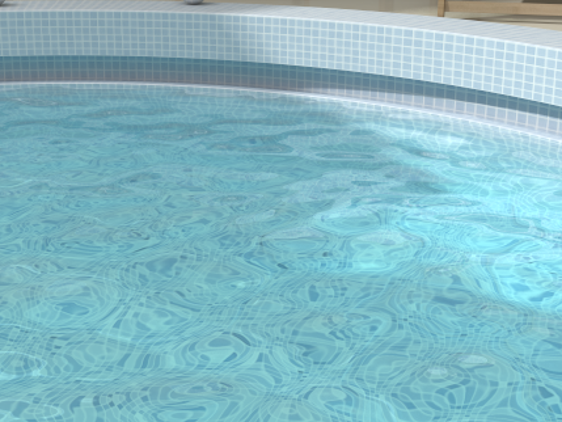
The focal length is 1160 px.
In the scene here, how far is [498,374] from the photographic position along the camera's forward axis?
239cm

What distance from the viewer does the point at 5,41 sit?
522cm

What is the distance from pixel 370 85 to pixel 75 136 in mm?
1354

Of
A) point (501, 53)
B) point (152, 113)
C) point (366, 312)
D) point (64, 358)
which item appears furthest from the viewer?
point (152, 113)

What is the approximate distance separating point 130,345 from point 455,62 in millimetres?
2485

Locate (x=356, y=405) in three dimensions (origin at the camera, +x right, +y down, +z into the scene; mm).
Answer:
(147, 377, 2247)

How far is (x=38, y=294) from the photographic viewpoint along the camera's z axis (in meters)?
2.79

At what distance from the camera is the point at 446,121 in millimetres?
4625

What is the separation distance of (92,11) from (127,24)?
6.7 inches

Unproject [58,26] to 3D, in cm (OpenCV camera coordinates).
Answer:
(-100, -83, 523)

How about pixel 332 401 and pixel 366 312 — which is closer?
pixel 332 401

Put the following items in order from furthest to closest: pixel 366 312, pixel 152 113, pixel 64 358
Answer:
1. pixel 152 113
2. pixel 366 312
3. pixel 64 358

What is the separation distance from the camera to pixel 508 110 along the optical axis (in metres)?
4.59

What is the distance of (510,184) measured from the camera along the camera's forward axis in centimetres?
376

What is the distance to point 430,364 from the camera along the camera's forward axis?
2.43 metres

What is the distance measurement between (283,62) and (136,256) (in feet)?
7.14

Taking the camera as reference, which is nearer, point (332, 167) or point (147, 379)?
point (147, 379)

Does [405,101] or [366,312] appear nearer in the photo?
[366,312]

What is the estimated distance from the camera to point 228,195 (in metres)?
3.61

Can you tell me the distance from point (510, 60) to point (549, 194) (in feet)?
3.02

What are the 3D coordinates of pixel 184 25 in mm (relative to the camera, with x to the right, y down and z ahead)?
(-432, -822, 5171)

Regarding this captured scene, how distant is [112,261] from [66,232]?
11.3 inches

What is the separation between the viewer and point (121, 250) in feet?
10.2
